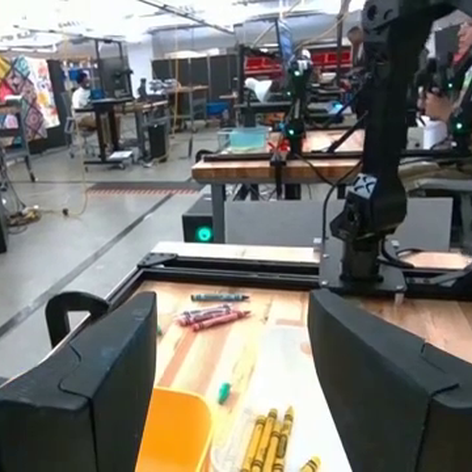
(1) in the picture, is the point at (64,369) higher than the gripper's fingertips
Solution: no
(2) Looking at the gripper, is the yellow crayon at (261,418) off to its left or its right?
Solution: right
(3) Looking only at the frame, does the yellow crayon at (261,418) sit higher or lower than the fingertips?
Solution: lower
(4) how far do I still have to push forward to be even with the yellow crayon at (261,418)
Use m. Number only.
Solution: 0.244
